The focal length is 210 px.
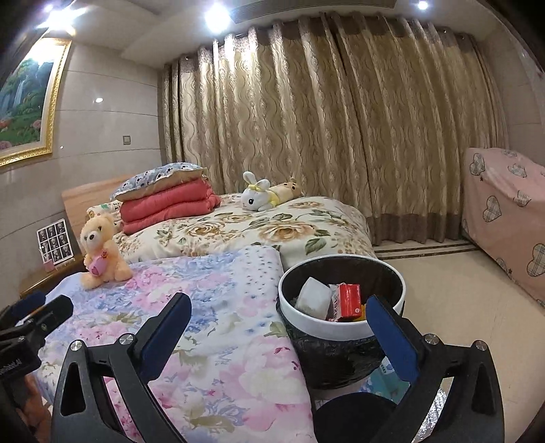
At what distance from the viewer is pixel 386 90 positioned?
121.0 cm

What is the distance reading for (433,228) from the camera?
145.3cm

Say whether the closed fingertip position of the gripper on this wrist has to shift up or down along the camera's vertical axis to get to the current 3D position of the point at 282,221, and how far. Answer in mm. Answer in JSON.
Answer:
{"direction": "up", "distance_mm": 79}

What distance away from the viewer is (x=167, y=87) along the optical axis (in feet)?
5.318

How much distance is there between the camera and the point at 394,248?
152.1 cm

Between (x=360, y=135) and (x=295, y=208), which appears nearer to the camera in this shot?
(x=295, y=208)

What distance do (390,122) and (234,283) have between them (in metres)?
1.627

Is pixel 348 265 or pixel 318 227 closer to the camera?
pixel 348 265

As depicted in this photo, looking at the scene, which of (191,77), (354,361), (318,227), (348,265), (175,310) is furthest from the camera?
(191,77)

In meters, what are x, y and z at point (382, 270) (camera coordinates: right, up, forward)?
(0.192, -0.066, 0.346)

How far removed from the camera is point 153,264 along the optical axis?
0.582 meters

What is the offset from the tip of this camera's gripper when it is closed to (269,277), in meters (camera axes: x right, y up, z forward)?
(-0.017, -0.055, 0.302)

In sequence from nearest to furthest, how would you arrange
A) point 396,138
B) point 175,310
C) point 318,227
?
1. point 175,310
2. point 318,227
3. point 396,138

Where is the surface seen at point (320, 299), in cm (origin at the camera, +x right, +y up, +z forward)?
(6.7, -10.3, 31.5)

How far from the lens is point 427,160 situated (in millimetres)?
1302

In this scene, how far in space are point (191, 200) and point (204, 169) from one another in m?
0.184

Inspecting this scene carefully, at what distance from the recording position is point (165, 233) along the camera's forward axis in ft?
2.727

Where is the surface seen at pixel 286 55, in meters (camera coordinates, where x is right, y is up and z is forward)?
(0.076, 1.529, 1.304)

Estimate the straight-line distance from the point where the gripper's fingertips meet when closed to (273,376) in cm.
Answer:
14.1

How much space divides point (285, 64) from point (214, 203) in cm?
131.8

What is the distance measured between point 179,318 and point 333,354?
0.643 feet

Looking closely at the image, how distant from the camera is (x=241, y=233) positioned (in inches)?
28.83

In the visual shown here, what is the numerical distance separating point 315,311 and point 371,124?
5.225 feet

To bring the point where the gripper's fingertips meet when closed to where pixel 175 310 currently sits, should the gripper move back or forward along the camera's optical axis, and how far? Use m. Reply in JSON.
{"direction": "back", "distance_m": 0.039}

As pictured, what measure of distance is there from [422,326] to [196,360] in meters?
0.962

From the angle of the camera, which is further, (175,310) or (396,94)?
(396,94)

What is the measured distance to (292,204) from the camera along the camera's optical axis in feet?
3.124
